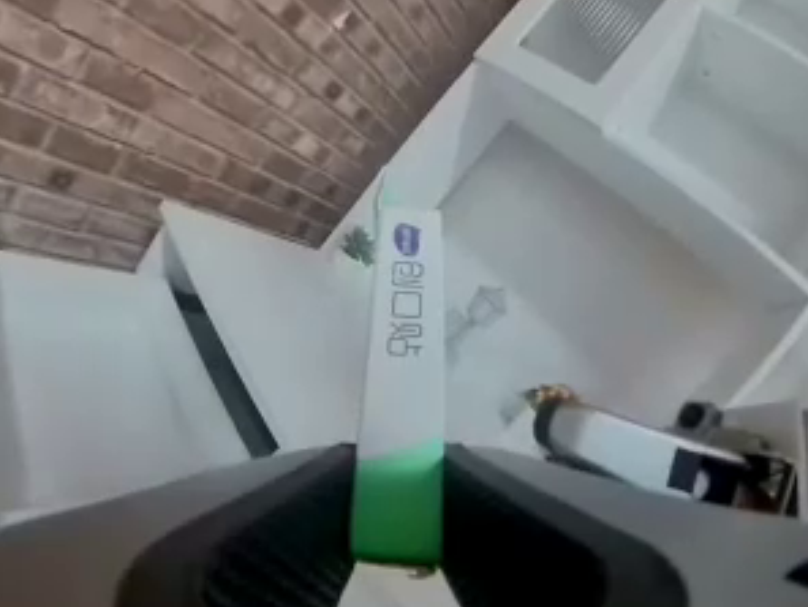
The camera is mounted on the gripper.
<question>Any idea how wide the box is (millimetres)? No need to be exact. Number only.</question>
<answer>20</answer>
